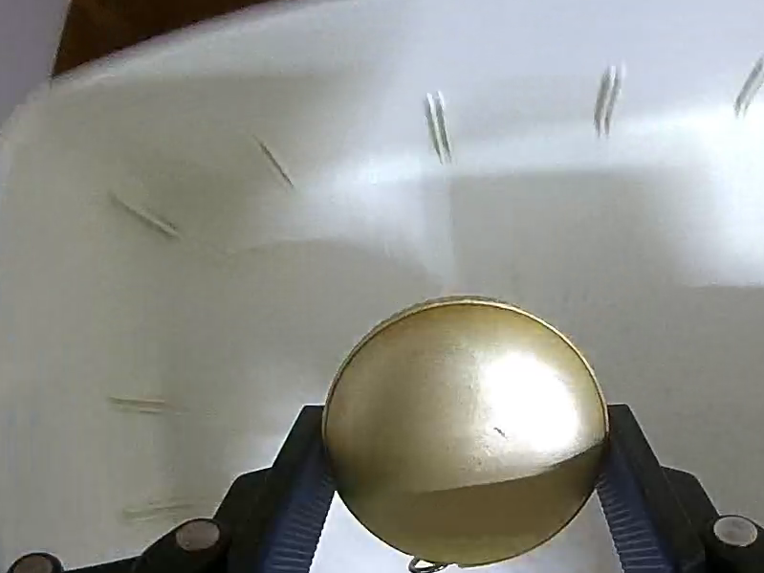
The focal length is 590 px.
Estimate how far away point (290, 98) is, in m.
0.16
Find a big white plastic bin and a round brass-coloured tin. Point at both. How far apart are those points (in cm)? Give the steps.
Big white plastic bin: at (722, 163), depth ≈ 19.9 cm
Round brass-coloured tin: at (467, 417), depth ≈ 10.3 cm
Difference across the image ≈ 11.6 cm
Depth difference = 19.9 - 10.3 = 9.6 cm
Total distance = √(difference across the image² + depth difference²) = √(11.6² + 9.6²) = 15.1 cm
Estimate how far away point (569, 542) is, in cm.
17.1
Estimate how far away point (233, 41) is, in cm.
13.1
